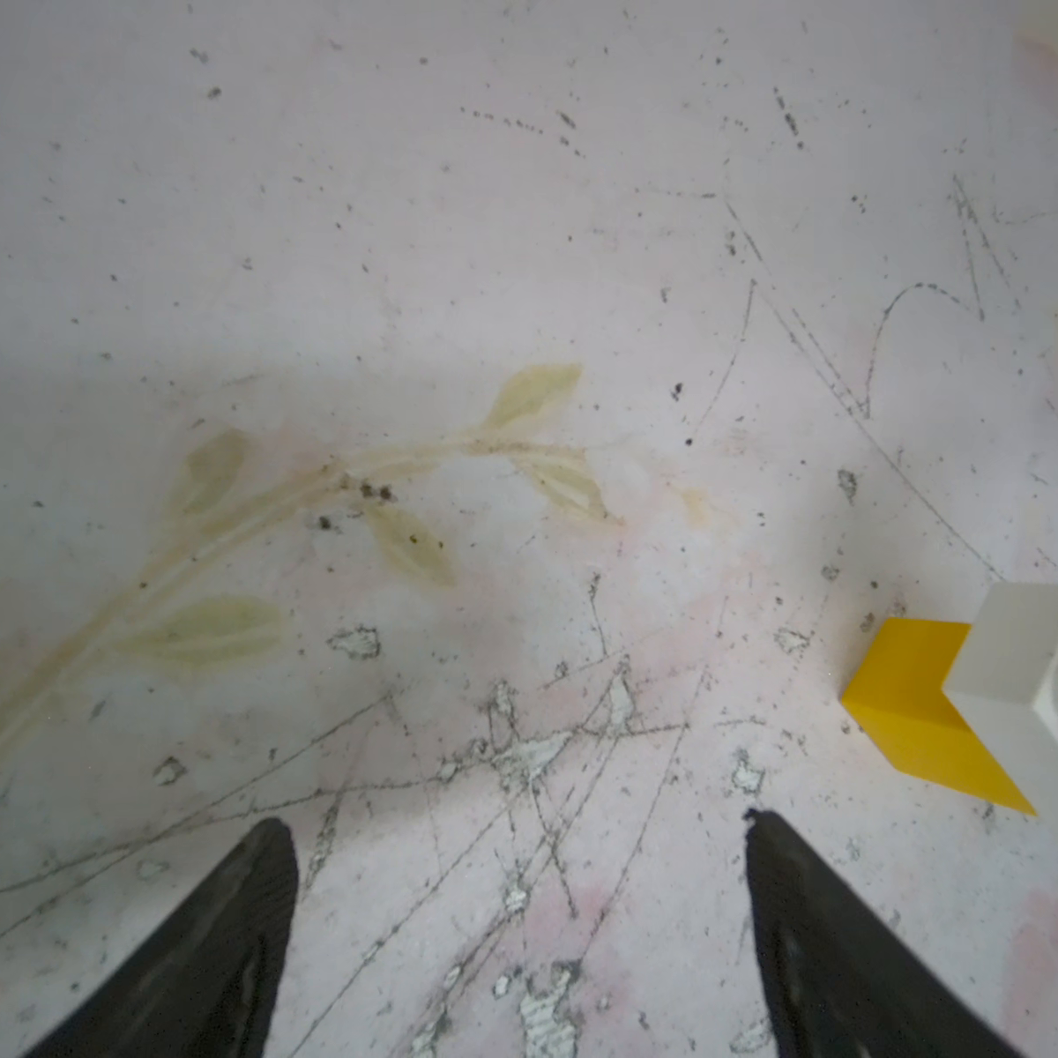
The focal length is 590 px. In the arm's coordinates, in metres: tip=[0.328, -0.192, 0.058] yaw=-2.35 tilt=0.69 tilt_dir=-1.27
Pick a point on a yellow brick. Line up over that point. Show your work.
Yellow brick: at (898, 707)
Going straight down, the gripper lands at: (453, 778)
Offset right in the picture ≈ 0.117 m
Offset up in the picture ≈ 0.010 m
Picture right, in the arm's axes = (cos(yaw), sin(yaw)) = (cos(-2.35), sin(-2.35)) = (-0.703, -0.711)
Picture up, in the arm's axes = (-sin(yaw), cos(yaw)) = (0.711, -0.703)
Move = offset right × picture right + offset up × picture up = 0.117 × (-0.703, -0.711) + 0.010 × (0.711, -0.703) = (-0.075, -0.090) m
Target = tip + move = (0.328, -0.192) + (-0.075, -0.090) = (0.253, -0.282) m
Distance to move = √((-0.075)² + (-0.090)²) = 0.117 m
Lined up before moving (within 0.02 m)? 0.117 ≥ 0.02, so no
